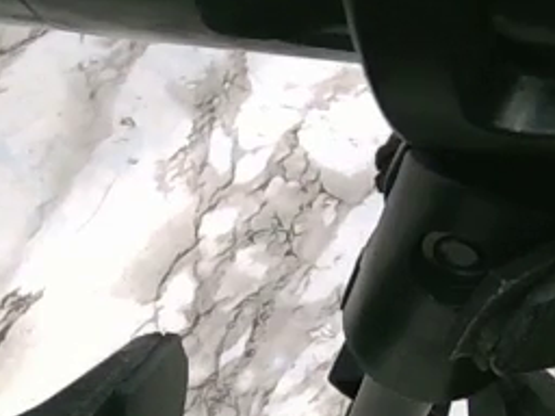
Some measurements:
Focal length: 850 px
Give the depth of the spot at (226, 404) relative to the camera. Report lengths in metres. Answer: Somewhere near 0.334 m.
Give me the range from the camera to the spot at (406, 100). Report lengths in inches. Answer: It's 2.9 in away.
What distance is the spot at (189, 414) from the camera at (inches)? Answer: The spot at (189, 414) sits about 13.0 in away.
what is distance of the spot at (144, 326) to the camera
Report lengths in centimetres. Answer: Estimated at 35.2 cm.
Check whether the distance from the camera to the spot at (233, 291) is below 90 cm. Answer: yes
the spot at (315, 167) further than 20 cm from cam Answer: yes
